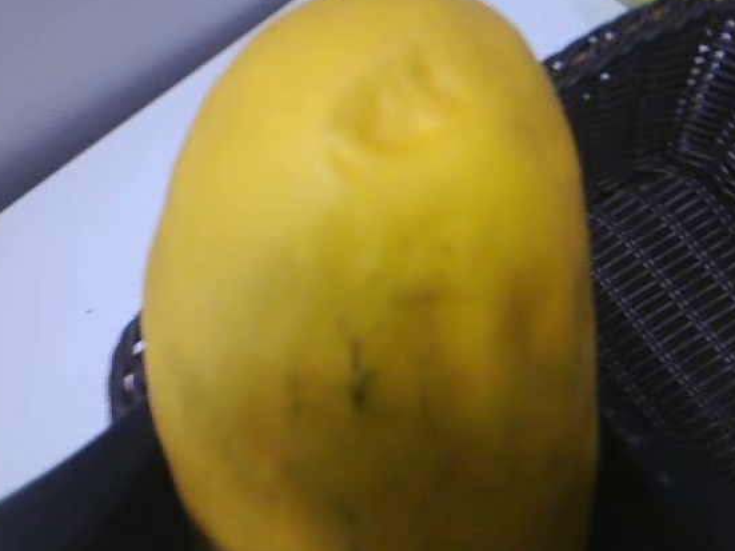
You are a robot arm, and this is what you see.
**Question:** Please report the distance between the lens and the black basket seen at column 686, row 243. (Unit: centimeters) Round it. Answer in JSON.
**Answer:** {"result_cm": 29}

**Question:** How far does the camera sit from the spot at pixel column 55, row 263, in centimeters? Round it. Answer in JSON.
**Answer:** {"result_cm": 34}

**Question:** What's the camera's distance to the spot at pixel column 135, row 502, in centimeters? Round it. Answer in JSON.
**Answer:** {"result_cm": 8}

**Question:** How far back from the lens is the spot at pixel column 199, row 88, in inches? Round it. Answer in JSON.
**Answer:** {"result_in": 14}

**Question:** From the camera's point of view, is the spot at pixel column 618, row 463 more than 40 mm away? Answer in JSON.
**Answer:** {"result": true}

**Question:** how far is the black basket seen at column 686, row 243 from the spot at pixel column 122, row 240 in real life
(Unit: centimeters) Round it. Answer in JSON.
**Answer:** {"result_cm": 27}

